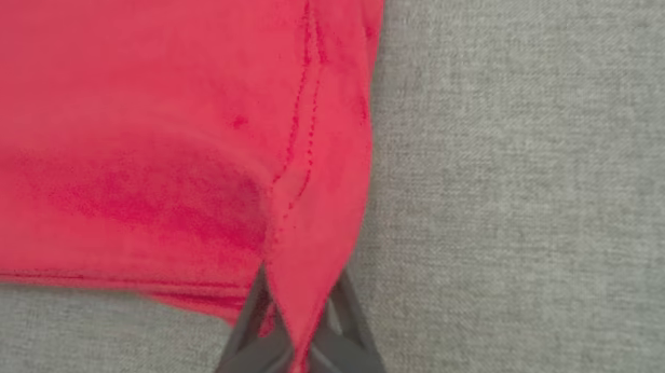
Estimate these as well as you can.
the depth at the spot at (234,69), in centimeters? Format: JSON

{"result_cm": 15.6}

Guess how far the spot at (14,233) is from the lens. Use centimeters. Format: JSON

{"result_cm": 15.1}

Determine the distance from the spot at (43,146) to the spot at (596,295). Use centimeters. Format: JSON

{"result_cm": 15.2}

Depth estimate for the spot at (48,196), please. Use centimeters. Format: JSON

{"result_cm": 15.2}

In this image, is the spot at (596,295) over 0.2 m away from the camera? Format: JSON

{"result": false}

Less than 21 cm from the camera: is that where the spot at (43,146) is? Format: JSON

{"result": true}

